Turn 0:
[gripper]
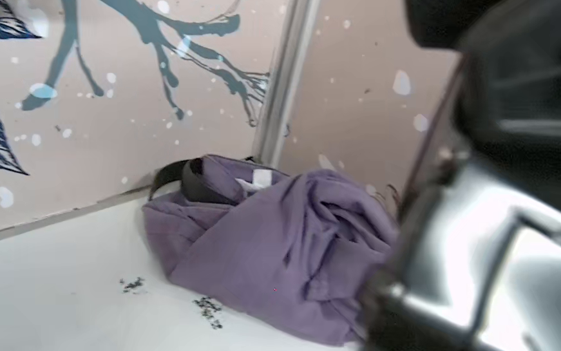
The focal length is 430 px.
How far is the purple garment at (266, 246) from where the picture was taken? The purple garment at (266, 246) sits 499 mm from the camera.
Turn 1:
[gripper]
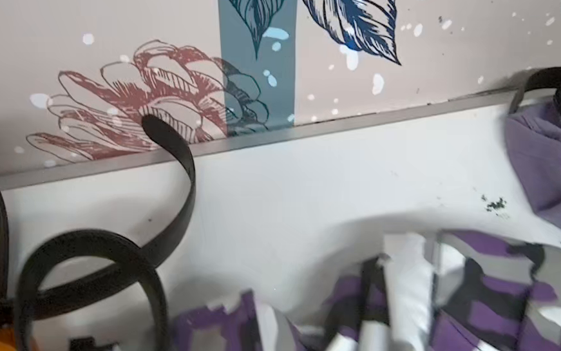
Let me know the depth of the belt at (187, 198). The estimated depth of the belt at (187, 198) from the camera is 422 mm.
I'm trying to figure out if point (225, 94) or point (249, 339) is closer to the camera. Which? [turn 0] Between point (225, 94) and point (249, 339), the lens is nearest to point (249, 339).
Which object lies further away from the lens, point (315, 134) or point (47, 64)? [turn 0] Of the two, point (315, 134) and point (47, 64), the farther is point (315, 134).
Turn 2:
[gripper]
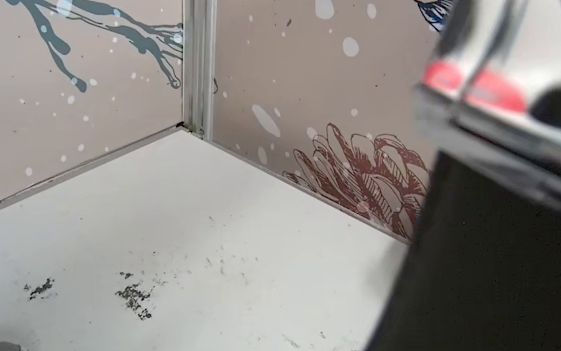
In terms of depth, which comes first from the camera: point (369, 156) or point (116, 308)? Of point (369, 156) and point (116, 308), nearest the camera position is point (116, 308).
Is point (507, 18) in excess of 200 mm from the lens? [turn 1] Yes
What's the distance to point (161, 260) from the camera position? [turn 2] Seen from the camera, point (161, 260) lies at a depth of 484 mm.
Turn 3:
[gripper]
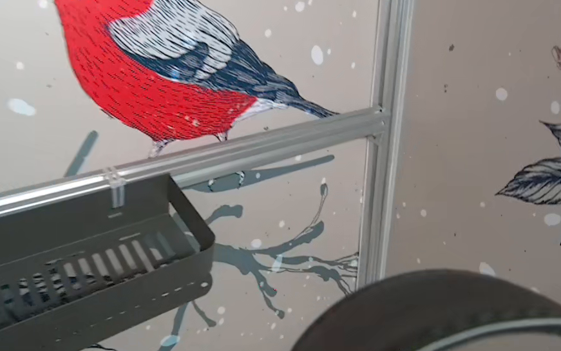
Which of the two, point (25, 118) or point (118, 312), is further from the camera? Looking at point (25, 118) and point (118, 312), the one further back is point (25, 118).
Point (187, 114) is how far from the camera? The camera depth at point (187, 114) is 556 mm.
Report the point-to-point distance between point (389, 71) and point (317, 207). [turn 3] The 3D distance between point (389, 71) and point (317, 207) comes to 241 mm.
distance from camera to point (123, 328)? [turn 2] The camera depth at point (123, 328) is 405 mm.
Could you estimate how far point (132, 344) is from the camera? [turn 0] Point (132, 344) appears at a camera distance of 440 mm.
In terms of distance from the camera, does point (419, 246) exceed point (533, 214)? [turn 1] No
